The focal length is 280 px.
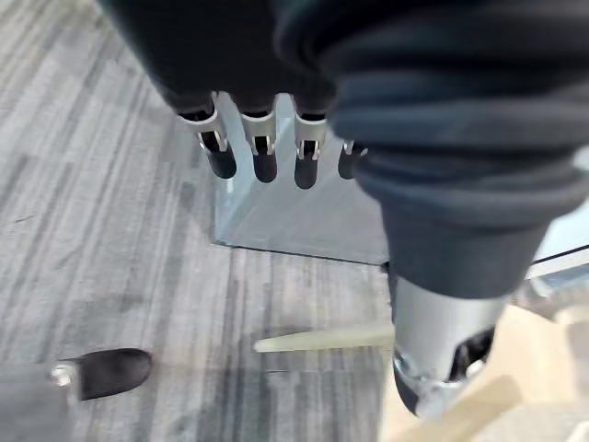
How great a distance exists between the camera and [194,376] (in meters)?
0.50

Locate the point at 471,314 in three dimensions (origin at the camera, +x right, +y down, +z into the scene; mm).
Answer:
(40, 20, 66)

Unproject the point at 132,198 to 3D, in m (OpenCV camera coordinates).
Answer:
(-0.349, -0.065, 0.577)

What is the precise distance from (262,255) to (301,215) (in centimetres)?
20.1

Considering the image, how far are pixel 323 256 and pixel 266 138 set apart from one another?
0.55 m

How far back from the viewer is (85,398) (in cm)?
41.8

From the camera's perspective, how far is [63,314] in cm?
45.6

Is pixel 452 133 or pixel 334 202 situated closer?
pixel 452 133

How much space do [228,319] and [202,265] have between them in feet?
0.40

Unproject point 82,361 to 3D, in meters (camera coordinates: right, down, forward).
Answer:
(-0.340, 0.204, 0.432)

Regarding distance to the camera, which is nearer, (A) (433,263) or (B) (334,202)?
(A) (433,263)

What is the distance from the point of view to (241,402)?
1.676 feet

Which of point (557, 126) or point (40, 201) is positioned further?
point (40, 201)

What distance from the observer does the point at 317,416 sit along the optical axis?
21.94 inches

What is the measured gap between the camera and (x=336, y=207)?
1.530 feet

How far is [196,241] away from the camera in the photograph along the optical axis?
1.958 ft

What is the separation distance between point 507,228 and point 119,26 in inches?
3.48

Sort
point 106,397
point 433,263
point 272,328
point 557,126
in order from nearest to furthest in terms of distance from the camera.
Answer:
1. point 557,126
2. point 433,263
3. point 106,397
4. point 272,328

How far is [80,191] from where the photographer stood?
540 mm

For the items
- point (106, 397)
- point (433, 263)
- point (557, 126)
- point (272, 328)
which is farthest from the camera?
point (272, 328)

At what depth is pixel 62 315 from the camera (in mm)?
454

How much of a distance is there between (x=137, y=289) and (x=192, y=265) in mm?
104

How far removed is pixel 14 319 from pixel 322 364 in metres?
0.54
